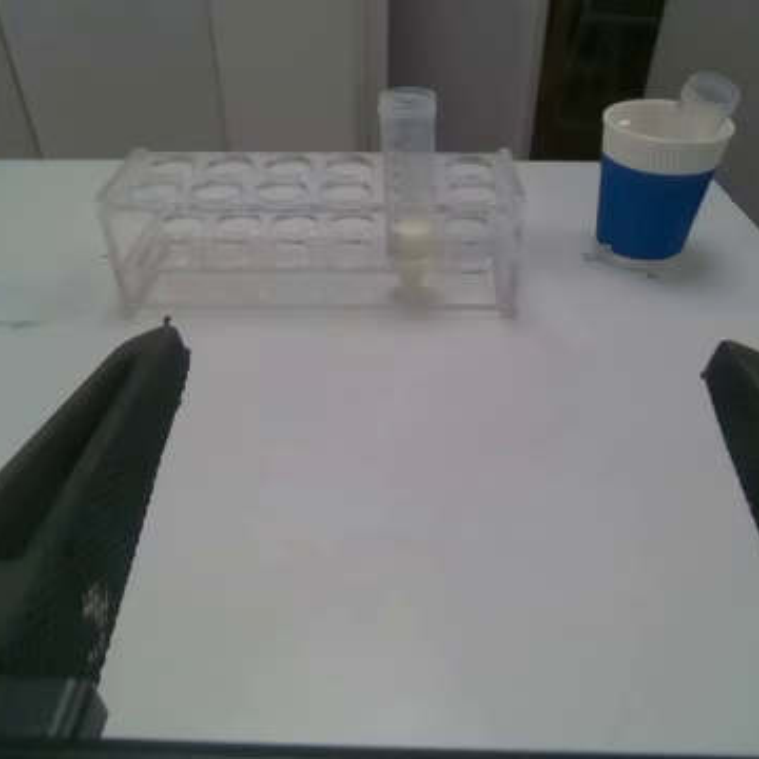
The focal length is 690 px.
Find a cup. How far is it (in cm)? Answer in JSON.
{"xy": [660, 180], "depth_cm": 41.1}
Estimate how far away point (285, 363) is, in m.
0.38
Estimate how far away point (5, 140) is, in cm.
137.0
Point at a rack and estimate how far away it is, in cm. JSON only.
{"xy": [270, 211], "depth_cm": 38.8}
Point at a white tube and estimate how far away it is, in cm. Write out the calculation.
Location: (410, 171)
Opposite edges: (407, 87), (407, 300)
Size in pixels = 300 - 87 = 213 px
Physical size ≈ 12.0 cm
Distance = focal length × physical size / size in pixels = 690 × 12.0 / 213 = 38.9 cm
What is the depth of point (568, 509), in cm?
30.0
